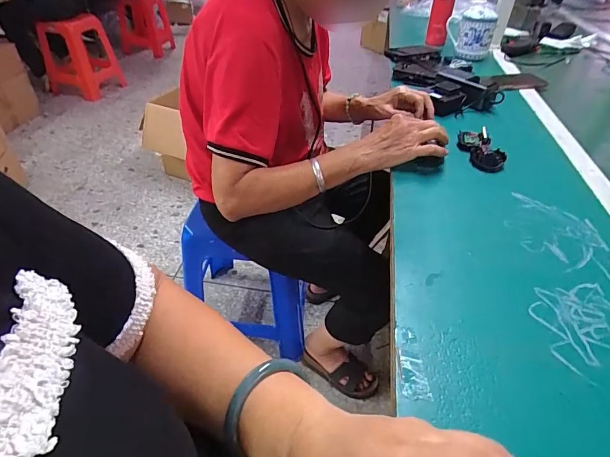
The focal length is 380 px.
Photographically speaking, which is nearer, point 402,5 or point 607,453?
point 607,453

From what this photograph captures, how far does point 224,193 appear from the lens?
0.604m

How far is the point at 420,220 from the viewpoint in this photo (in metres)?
0.507

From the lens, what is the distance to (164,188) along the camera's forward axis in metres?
1.858

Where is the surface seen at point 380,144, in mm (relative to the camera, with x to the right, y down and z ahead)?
(117, -130, 584)

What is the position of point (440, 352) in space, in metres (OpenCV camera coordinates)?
(0.128, 0.117, 0.355)

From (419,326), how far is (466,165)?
34.1 centimetres

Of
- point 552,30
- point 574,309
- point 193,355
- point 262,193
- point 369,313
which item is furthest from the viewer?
point 552,30

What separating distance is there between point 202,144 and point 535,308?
636 mm

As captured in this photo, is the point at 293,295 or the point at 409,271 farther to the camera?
the point at 293,295

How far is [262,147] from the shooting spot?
601 mm

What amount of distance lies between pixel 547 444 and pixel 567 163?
18.99 inches

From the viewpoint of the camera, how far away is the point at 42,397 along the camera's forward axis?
0.460 feet

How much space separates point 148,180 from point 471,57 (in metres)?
1.559

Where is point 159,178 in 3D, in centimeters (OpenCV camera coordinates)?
(-73.7, -25.3, 191.8)

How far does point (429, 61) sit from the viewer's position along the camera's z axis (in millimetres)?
975

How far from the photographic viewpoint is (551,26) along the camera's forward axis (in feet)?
3.623

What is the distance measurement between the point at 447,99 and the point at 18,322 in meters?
0.763

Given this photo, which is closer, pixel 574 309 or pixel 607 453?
pixel 607 453

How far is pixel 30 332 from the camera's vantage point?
152 millimetres

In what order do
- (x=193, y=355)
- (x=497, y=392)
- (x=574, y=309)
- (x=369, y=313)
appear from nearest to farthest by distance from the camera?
1. (x=193, y=355)
2. (x=497, y=392)
3. (x=574, y=309)
4. (x=369, y=313)

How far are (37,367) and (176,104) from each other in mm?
1573

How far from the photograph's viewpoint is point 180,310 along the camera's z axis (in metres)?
0.314
